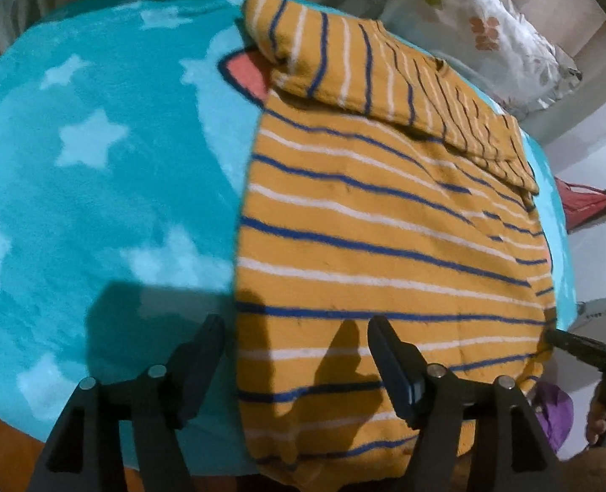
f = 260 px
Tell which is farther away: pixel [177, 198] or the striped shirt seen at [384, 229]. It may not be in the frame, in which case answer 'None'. the striped shirt seen at [384, 229]
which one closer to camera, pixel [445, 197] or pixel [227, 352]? pixel [227, 352]
